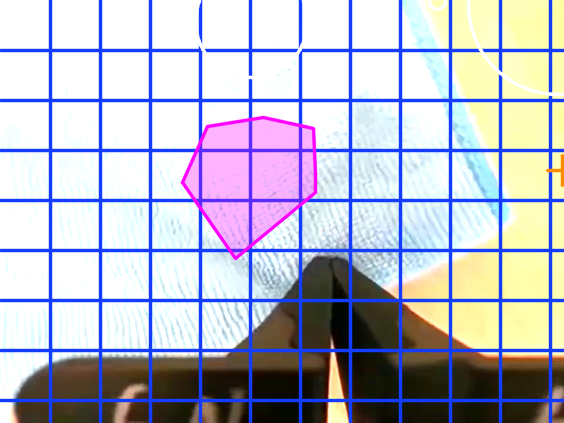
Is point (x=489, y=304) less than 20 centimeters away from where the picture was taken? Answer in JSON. {"value": true}
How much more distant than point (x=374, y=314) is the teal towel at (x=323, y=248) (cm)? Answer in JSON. {"value_cm": 3.5}
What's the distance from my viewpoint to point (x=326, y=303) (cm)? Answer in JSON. {"value_cm": 7.5}
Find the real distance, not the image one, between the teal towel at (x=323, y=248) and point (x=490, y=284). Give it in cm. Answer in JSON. {"value_cm": 4.8}
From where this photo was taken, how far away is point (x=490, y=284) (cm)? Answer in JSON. {"value_cm": 10.3}
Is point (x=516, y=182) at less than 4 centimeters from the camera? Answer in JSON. {"value": false}
